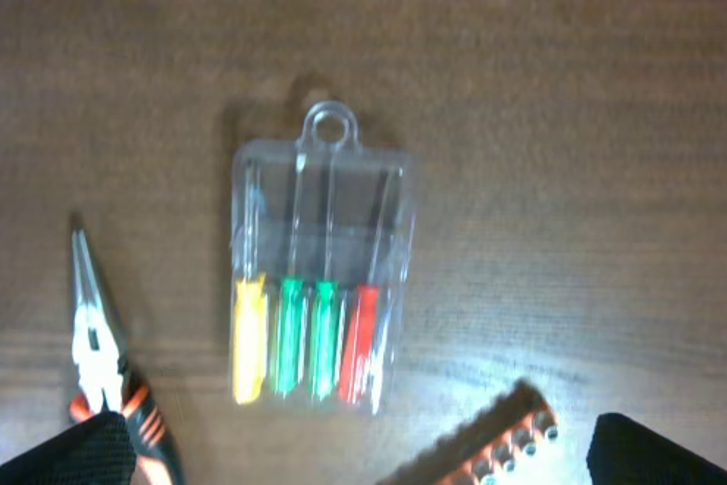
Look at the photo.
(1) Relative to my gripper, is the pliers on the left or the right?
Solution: left
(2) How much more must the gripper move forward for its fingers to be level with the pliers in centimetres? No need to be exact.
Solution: 9
